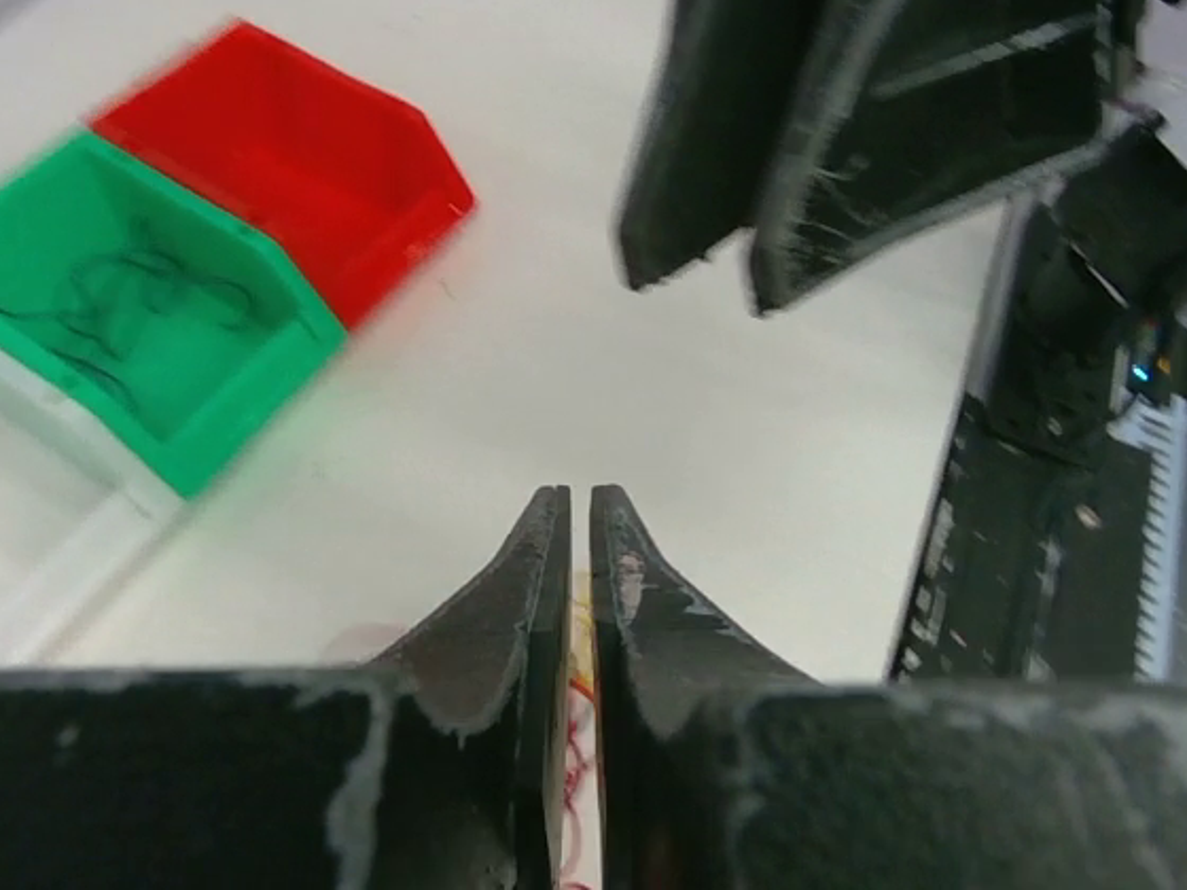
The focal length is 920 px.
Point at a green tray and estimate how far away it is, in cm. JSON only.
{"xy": [117, 285], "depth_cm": 52.9}
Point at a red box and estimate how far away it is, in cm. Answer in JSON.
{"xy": [297, 147], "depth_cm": 59.1}
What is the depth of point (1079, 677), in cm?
45.9
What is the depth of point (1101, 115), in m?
0.16
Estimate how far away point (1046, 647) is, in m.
0.47
